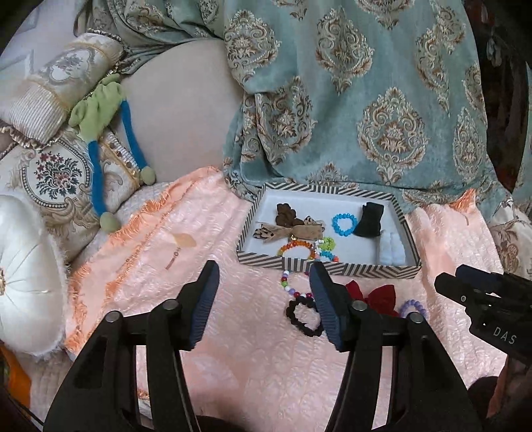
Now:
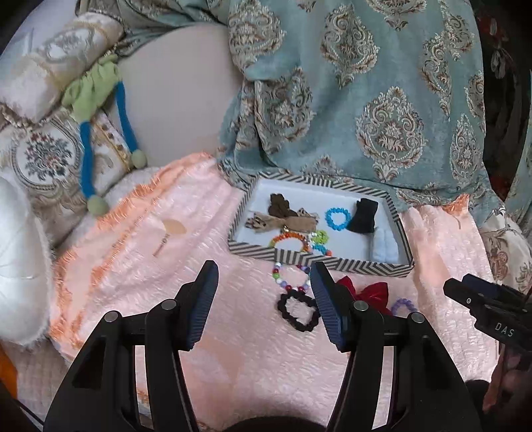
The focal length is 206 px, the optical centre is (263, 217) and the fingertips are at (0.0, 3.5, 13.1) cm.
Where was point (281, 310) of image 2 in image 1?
[290, 316]
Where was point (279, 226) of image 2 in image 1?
[287, 235]
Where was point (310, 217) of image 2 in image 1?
[317, 224]
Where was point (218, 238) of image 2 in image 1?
[228, 249]
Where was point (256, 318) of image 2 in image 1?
[266, 325]
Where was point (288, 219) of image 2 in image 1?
[295, 228]
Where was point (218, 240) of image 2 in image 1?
[227, 251]
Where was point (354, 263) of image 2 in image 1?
[360, 267]
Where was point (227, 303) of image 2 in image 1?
[237, 312]
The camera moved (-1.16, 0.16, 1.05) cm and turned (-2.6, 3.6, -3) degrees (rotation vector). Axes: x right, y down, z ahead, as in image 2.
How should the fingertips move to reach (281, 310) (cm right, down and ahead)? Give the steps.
Match in image 1: (290, 316)
Lens distortion: small
Without the rotation = (290, 316) rotated by (2.6, -3.6, 3) degrees = (272, 305)
Disparity in x = 272 - 281 = -9 px, too small to triangulate
Estimated depth ≈ 26.7 cm
Right of the camera ≈ 2.6 cm
Down from the camera ≈ 13.0 cm
Offset = (right, down, depth) - fingertips = (2.6, 13.0, 26.7) - (0.0, 3.5, 13.1) = (2.6, 9.5, 13.6) cm
Between the fingers? no
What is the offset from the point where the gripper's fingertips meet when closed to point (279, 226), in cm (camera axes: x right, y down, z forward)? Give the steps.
Match in image 1: (287, 235)
Lens distortion: small
Without the rotation = (287, 235) rotated by (2.6, -3.6, 3) degrees = (273, 226)
Disparity in x = 273 - 279 = -6 px, too small to triangulate
Estimated depth ≈ 38.0 cm
Right of the camera ≈ 3.0 cm
Down from the camera ≈ 1.5 cm
Offset = (right, down, depth) - fingertips = (3.0, 1.5, 38.0) - (0.0, 3.5, 13.1) = (3.0, -2.0, 24.9) cm
Between the fingers? no
